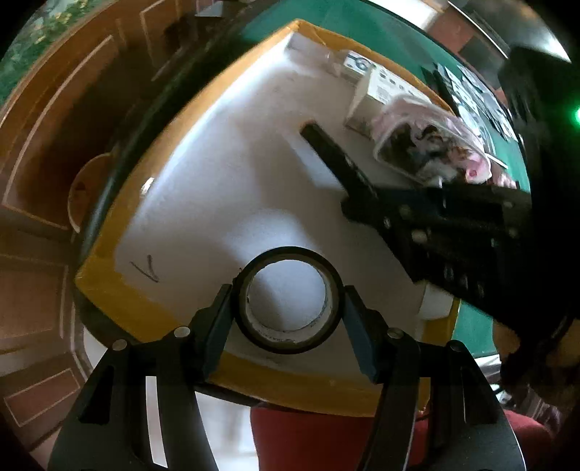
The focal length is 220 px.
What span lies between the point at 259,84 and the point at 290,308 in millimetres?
191

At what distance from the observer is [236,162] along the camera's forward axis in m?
0.15

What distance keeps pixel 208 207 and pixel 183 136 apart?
0.05 metres

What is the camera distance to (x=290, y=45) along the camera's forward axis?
18.9 centimetres

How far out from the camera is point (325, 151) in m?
0.14

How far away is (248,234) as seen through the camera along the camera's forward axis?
0.14 meters

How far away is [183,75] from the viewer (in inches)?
6.33

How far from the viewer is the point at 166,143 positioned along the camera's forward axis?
0.11 metres

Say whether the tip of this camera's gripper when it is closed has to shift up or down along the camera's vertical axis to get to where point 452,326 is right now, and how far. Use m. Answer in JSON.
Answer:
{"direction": "down", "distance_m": 0.035}

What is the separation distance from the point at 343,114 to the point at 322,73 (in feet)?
0.21

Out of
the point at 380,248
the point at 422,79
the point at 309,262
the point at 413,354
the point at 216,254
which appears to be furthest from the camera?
the point at 422,79

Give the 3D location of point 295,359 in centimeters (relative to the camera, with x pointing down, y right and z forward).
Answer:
(7.8, 0.5, 12.7)

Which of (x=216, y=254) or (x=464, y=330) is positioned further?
(x=464, y=330)

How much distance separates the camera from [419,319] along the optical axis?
154mm

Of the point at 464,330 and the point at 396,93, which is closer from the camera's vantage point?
the point at 396,93

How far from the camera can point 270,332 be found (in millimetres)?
110

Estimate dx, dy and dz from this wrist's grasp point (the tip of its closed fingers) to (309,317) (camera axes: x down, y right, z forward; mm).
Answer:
(17, 15, 7)

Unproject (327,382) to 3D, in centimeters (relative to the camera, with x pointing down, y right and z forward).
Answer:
(9.6, 2.6, 12.3)

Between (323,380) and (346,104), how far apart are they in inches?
9.27

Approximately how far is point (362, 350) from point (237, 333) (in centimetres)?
7.9

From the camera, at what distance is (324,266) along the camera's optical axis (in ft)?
0.36

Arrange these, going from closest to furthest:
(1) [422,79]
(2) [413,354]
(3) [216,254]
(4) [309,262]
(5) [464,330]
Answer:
(2) [413,354] → (4) [309,262] → (3) [216,254] → (5) [464,330] → (1) [422,79]

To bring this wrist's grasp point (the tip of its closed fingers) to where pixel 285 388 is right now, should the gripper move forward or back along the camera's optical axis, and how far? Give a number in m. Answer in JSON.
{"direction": "back", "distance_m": 0.028}

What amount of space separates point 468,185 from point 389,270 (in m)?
0.09

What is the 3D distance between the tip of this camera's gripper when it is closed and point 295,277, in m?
0.01

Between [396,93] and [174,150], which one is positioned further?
[396,93]

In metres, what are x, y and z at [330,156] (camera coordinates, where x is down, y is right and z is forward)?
(-0.055, 0.029, 0.143)
